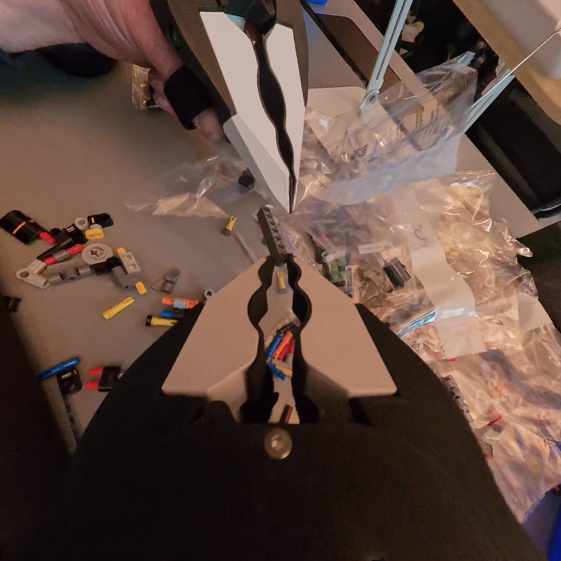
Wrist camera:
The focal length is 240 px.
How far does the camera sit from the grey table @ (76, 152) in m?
0.201 m
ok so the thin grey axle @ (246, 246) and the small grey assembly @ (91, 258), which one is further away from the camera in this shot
the thin grey axle
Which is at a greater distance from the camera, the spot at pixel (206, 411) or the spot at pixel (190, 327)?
the spot at pixel (190, 327)
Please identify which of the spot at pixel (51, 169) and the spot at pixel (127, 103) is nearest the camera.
the spot at pixel (51, 169)
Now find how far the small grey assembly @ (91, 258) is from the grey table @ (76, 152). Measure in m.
0.105 m
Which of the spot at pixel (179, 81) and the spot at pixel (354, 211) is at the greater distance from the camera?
the spot at pixel (354, 211)
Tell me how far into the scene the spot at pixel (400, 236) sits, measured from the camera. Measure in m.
0.234 m
